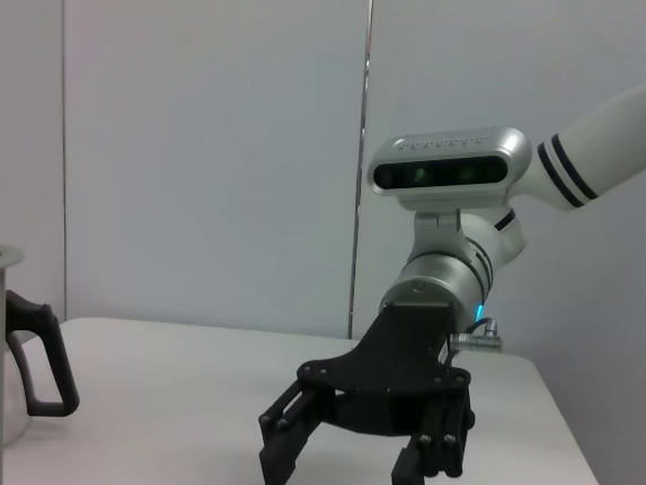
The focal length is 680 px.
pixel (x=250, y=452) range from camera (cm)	56
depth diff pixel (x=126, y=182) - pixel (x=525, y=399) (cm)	20
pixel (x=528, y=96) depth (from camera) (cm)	84
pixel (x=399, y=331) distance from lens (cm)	43
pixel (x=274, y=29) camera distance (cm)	87
